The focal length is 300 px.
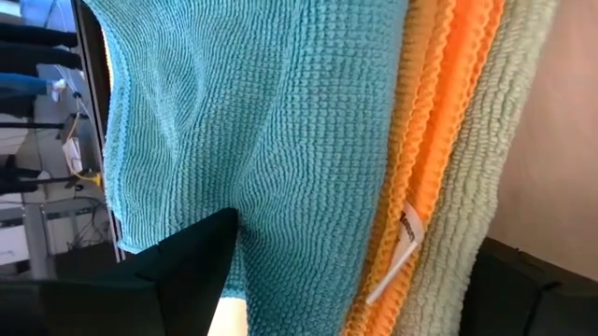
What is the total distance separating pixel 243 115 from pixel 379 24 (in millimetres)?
55

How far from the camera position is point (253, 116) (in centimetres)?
10.6

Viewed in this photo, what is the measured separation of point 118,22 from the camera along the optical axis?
0.14 m

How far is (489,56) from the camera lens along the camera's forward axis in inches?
2.77

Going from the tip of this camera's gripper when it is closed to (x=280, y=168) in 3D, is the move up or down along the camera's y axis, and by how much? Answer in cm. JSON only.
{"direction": "up", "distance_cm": 2.0}

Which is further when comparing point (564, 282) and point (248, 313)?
point (248, 313)

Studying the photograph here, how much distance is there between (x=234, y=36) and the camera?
105 millimetres

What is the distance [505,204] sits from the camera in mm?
78

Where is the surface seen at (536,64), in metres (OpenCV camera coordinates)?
(0.053, -0.024, 0.067)

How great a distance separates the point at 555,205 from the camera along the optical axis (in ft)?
0.24

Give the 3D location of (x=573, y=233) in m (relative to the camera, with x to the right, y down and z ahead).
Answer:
(0.065, 0.015, 0.071)

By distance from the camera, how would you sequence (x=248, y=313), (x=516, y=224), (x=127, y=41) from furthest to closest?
1. (x=127, y=41)
2. (x=248, y=313)
3. (x=516, y=224)

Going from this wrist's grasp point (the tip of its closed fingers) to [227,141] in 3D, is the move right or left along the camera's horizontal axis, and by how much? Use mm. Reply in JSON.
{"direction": "left", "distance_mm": 37}

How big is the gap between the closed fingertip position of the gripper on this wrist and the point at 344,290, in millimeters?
30

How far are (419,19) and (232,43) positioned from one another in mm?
63

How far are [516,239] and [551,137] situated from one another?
0.089 feet

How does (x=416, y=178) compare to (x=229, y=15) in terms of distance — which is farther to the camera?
(x=229, y=15)

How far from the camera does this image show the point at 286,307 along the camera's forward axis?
0.09 metres

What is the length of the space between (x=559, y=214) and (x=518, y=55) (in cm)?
3.9

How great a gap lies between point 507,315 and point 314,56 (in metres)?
0.07

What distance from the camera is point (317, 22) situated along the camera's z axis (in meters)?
0.07

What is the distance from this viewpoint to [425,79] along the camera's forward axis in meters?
0.07

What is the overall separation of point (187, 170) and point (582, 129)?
114 millimetres

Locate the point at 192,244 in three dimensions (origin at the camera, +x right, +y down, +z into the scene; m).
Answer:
(-0.027, 0.018, 0.075)

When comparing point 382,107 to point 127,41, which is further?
point 127,41

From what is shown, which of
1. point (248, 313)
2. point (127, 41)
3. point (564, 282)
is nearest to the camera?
point (564, 282)

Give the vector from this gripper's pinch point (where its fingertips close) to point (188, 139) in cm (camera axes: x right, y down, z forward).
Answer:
(-5.1, -3.1, 0.0)
